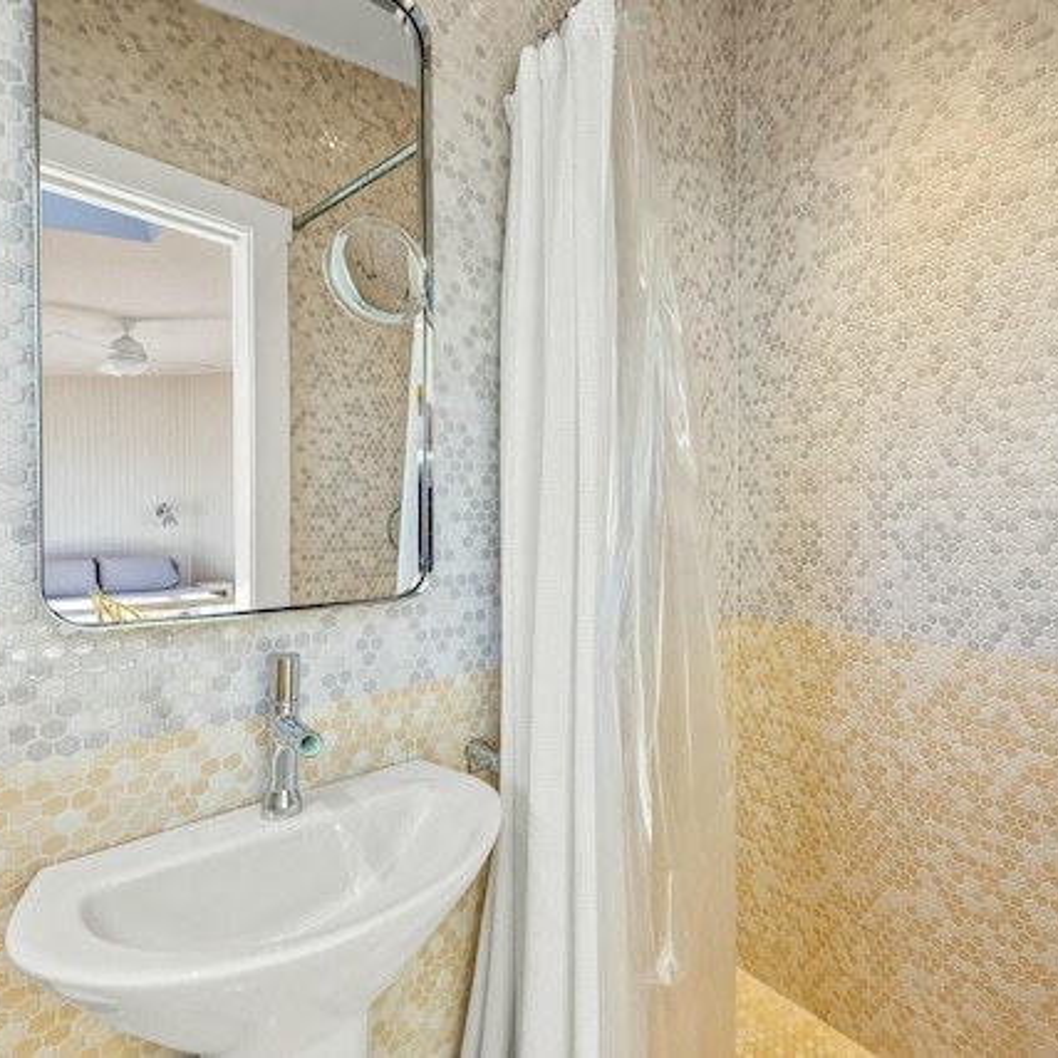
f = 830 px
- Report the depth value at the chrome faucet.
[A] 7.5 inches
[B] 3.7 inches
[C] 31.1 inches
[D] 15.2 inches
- [C]
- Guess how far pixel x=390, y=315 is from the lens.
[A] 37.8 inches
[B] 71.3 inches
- [A]
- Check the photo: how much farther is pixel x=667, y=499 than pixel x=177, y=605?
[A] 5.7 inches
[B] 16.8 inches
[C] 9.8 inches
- [A]
